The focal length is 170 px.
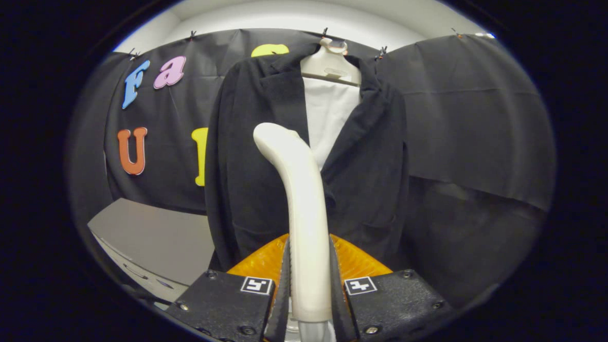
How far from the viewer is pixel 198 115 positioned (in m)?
0.617

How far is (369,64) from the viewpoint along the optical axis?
0.741 m

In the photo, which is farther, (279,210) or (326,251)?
(279,210)

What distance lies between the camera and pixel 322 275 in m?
0.083

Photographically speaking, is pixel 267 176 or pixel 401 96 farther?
pixel 401 96

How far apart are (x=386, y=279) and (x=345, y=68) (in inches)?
15.03

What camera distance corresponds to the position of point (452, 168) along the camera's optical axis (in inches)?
14.45

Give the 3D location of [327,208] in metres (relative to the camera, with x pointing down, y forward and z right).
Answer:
(0.073, 0.274, 0.039)

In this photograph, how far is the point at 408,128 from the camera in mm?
548

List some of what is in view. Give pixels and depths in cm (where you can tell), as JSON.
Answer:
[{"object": "white shirt", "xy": [329, 115], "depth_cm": 26.4}, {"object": "grey tabletop", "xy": [149, 233]}, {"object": "pale mannequin form", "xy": [331, 64], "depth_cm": 26.8}, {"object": "garment steamer", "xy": [302, 207], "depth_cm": 11.3}]

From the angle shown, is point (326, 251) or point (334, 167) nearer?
point (326, 251)

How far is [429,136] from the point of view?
0.454 metres

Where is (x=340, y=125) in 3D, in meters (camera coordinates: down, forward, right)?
(-0.088, 0.268, 0.061)

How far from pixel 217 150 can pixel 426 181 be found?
63.4cm

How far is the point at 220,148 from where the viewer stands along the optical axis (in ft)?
0.873

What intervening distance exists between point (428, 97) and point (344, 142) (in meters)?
0.521

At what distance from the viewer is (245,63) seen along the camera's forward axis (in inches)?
9.45

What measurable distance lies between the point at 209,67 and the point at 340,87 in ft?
2.428
